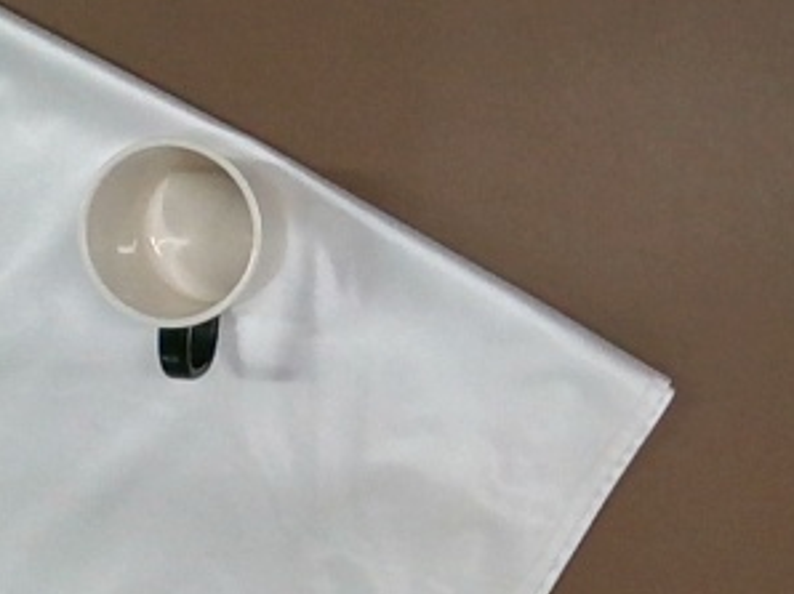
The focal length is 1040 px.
(1) Can I get the width of the cup?
Solution: Around 3.9 inches, I'd say.
(2) how far apart the cup located at (171,230) and the cloth located at (289,558)
Solution: Around 8.0 inches, point to point.
